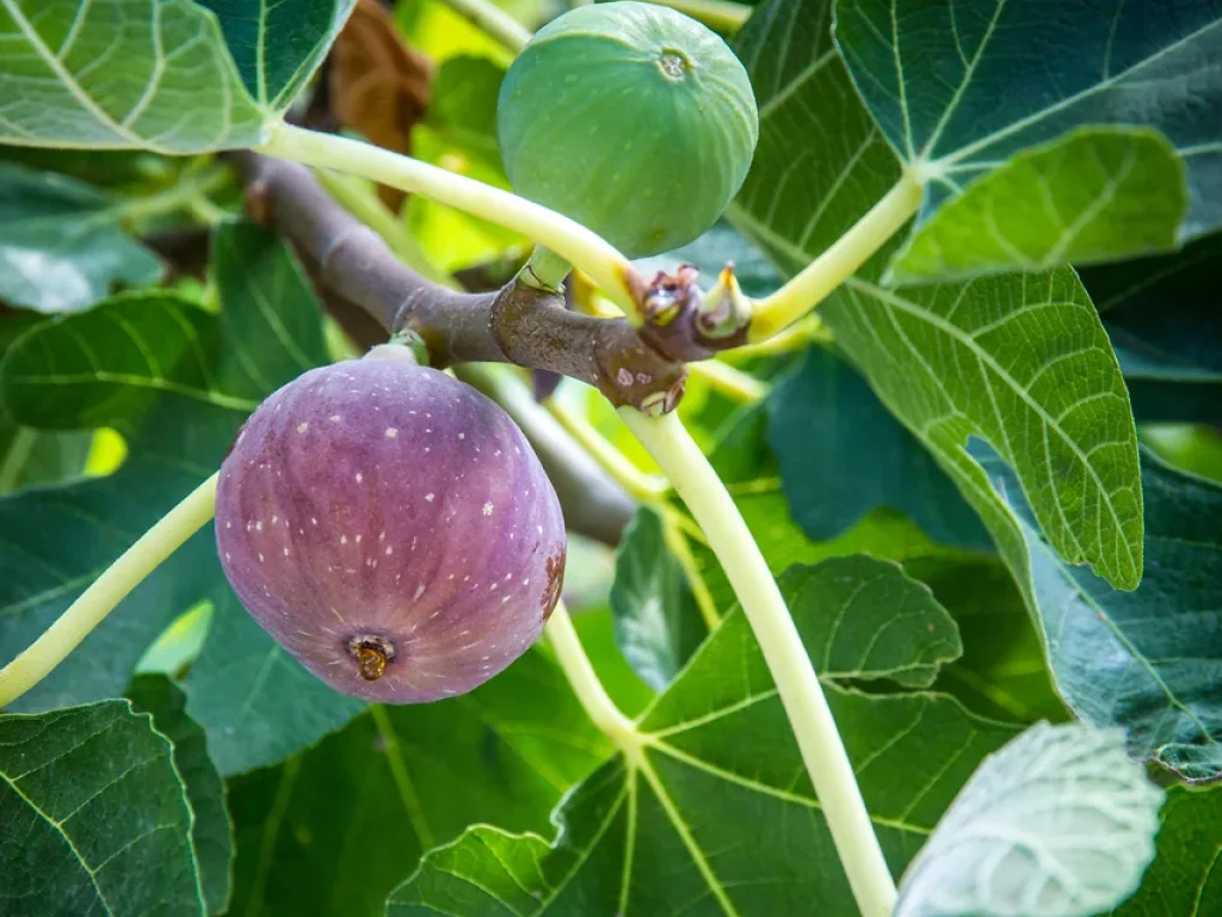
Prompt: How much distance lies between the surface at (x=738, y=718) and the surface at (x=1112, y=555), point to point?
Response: 86 mm

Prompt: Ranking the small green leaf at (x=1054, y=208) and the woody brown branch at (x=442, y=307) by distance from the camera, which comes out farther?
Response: the woody brown branch

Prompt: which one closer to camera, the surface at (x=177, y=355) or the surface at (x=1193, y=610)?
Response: the surface at (x=1193, y=610)

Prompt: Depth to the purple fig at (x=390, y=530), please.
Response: 268 mm

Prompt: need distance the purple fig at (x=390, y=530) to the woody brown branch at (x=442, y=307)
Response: 57 mm

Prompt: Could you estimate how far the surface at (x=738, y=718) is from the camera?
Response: 358 mm

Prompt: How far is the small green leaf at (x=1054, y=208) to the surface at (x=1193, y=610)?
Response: 138 mm

